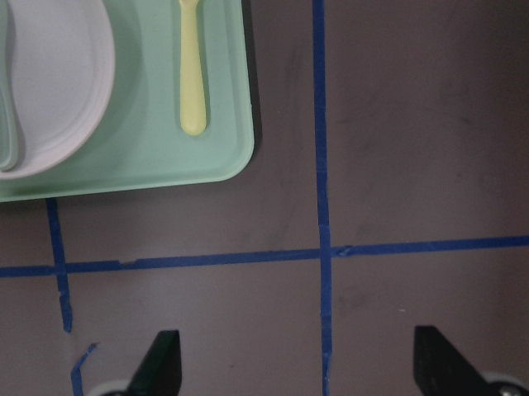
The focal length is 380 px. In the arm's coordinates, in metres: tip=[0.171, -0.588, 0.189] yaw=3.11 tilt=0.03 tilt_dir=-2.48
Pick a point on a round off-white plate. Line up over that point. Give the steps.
Round off-white plate: pixel (61, 55)
Spot straight below the gripper: (276, 244)
Offset right in the image ≈ -0.175 m
Offset up in the image ≈ 0.167 m
Image right, in the arm's axes = (cos(yaw), sin(yaw)) = (cos(3.11), sin(3.11)) = (-1.000, 0.032)
Image up, in the arm's axes = (-sin(yaw), cos(yaw)) = (-0.032, -1.000)
Move = offset right × image right + offset up × image up = -0.175 × (-1.000, 0.032) + 0.167 × (-0.032, -1.000) = (0.170, -0.173) m
New position = tip + move = (0.171, -0.588) + (0.170, -0.173) = (0.341, -0.761) m
Distance to move = √(0.170² + (-0.173)²) = 0.243 m
Lined up to begin with (within 0.02 m)? 0.243 ≥ 0.02, so no
